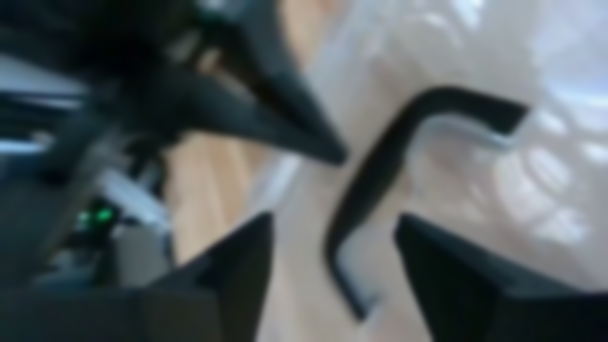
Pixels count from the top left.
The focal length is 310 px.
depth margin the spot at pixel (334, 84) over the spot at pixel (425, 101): 4 centimeters
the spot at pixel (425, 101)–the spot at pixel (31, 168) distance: 14 centimeters
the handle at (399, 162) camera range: 13 centimeters
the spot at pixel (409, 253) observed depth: 10 centimeters
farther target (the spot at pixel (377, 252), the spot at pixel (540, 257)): The spot at pixel (377, 252)
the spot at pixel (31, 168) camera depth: 10 centimeters
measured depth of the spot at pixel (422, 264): 9 centimeters
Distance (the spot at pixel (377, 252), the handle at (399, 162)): 4 centimeters
